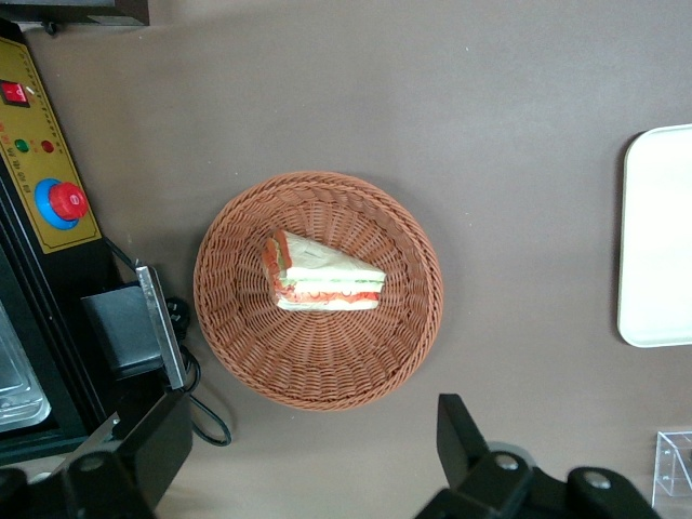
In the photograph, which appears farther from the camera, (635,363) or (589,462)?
(589,462)

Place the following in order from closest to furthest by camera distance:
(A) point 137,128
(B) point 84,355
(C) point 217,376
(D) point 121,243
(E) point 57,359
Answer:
(E) point 57,359 < (B) point 84,355 < (A) point 137,128 < (D) point 121,243 < (C) point 217,376

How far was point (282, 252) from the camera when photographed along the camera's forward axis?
0.446 m

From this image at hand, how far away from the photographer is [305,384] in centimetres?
54.4

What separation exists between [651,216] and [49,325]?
67.4cm

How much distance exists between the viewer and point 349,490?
2.023 ft

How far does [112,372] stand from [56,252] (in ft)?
0.513

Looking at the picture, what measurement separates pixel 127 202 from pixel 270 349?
264 mm

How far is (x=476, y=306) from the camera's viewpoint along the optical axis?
53.5 cm

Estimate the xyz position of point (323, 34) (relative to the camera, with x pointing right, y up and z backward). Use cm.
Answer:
(-2.8, 26.0, -47.0)

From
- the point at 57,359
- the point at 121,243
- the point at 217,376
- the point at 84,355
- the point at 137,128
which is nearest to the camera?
the point at 57,359

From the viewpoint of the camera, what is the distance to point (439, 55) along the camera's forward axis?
0.467m

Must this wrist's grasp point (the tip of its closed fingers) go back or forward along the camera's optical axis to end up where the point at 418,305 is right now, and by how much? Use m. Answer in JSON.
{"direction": "forward", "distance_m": 0.338}

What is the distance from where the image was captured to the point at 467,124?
483 millimetres

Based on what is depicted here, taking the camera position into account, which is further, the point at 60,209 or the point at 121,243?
the point at 121,243

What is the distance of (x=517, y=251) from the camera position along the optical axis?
514mm

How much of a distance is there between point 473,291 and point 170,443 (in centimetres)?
45.4

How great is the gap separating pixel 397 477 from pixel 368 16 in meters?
0.603

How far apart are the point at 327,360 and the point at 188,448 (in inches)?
16.26

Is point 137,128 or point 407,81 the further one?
point 137,128

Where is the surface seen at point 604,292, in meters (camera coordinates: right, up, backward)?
(0.319, -0.034, -0.519)

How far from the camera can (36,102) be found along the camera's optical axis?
468 mm

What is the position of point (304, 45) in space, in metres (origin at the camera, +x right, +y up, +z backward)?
(-0.051, 0.249, -0.474)

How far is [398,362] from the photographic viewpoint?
51.0 centimetres

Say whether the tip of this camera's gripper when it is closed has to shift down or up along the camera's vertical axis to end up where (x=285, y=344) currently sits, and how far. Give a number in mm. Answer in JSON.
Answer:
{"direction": "down", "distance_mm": 52}

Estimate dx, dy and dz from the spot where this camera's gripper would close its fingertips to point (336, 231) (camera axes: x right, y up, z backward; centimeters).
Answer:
(-0.3, 9.2, -34.3)

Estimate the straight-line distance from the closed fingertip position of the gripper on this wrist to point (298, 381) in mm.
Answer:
399
